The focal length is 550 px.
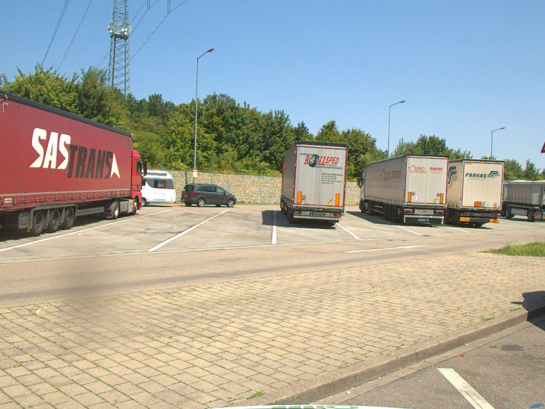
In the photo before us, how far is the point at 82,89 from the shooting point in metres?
45.7

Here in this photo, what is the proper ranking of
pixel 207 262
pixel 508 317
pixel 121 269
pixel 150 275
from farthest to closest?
pixel 207 262 → pixel 121 269 → pixel 150 275 → pixel 508 317

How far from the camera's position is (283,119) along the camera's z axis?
62149 millimetres

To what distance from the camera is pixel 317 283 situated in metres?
9.14

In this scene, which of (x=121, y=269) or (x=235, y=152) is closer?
(x=121, y=269)

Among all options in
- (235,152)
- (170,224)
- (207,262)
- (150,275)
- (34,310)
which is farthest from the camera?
(235,152)

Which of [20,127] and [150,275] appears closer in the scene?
[150,275]

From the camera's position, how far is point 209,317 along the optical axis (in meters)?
6.57

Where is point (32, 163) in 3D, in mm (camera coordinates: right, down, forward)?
(-7349, -1203, 17046)

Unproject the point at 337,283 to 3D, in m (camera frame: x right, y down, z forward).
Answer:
(1.07, 1.25, 9.09)

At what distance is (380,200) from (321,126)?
3354 cm

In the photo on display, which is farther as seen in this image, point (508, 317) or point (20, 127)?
point (20, 127)

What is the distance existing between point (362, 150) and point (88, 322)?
66.5 m

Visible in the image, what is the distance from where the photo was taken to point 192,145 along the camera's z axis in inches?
2079

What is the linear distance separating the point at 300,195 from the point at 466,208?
475 inches

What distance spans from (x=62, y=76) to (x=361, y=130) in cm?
4195

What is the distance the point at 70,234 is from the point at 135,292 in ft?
40.0

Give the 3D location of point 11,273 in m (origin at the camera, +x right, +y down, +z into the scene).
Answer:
(-5.06, 1.27, 10.79)

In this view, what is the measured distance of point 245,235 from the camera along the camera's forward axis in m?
21.5

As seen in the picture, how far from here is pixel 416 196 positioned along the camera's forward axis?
31873 mm

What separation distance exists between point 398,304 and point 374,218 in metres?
29.3

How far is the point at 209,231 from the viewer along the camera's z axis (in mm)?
22399

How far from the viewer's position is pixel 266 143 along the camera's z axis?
2358 inches
